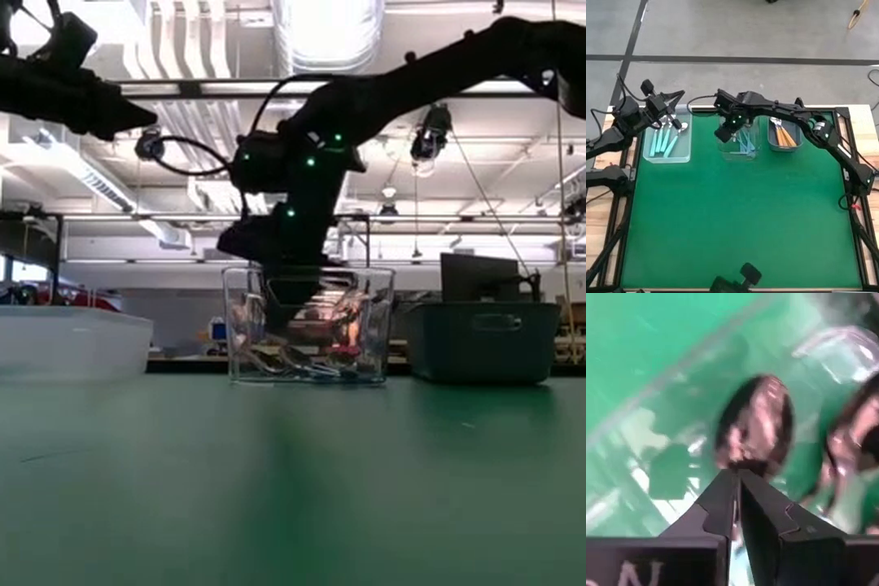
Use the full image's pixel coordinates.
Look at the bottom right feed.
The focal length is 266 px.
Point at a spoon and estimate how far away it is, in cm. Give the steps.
Pixel: (755, 434)
Edges: (721, 416), (792, 433)
Apparent size = sqrt((792 - 721)^2 + (433 - 416)^2) = 73 px
True size: about 3.7 cm
Distance from the camera = focal length * true size / apparent size = 266 * 3.7 / 73 = 13.5 cm
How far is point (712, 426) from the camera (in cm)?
16.1
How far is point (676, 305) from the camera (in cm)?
16.0
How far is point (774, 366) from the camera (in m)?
0.158
